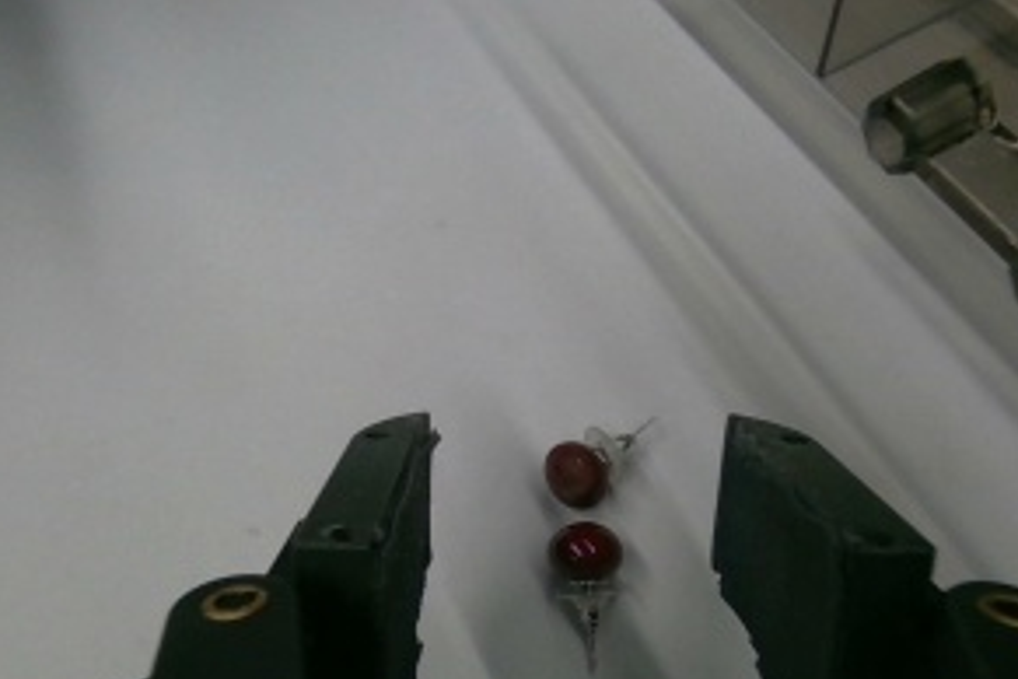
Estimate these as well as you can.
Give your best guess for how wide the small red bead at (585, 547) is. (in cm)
1.1 centimetres
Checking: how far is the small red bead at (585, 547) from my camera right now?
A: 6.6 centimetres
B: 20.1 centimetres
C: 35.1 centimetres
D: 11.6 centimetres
D: 11.6 centimetres
